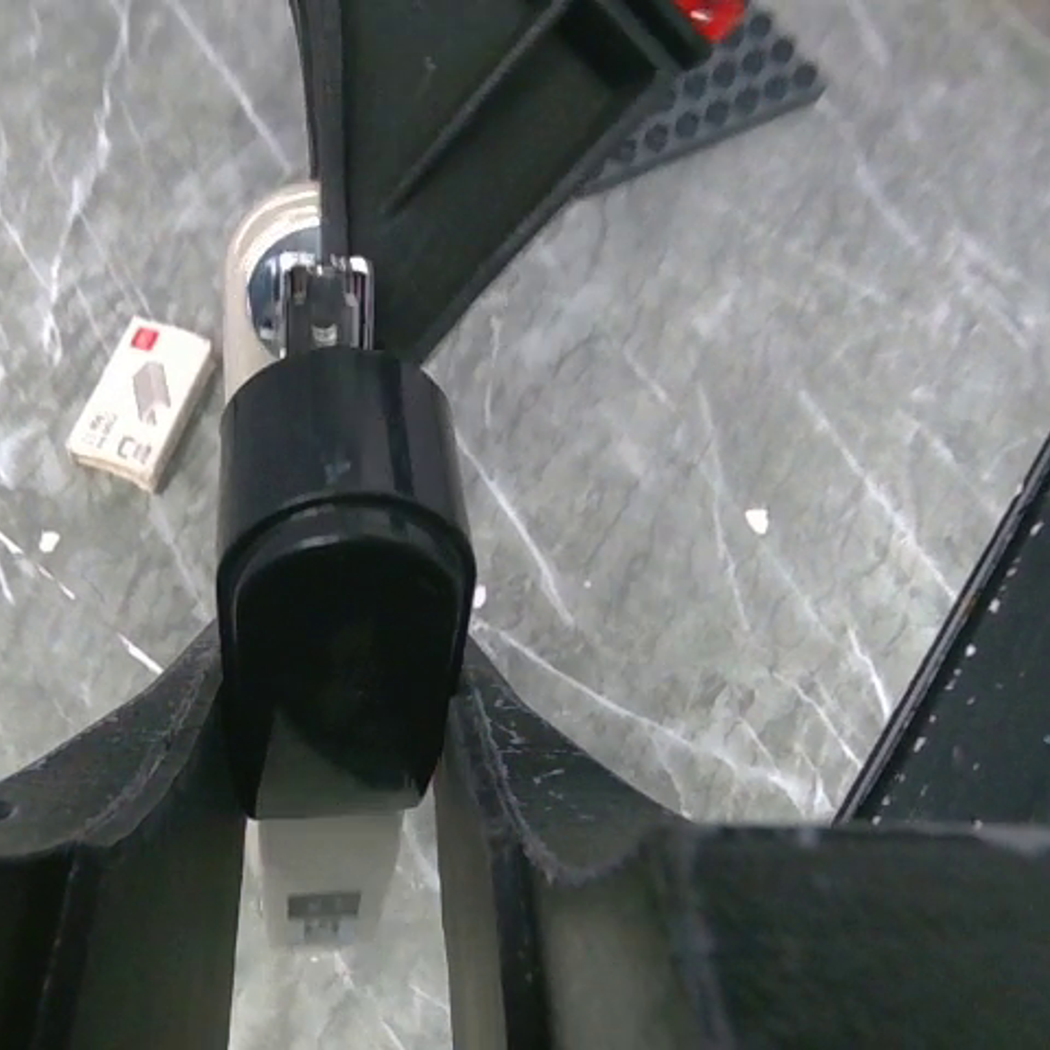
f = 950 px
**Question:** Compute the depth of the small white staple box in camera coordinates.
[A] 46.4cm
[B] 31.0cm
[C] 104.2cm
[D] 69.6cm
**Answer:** [B]

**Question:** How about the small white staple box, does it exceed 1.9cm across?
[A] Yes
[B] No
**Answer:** [A]

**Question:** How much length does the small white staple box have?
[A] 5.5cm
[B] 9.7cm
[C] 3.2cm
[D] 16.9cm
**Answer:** [A]

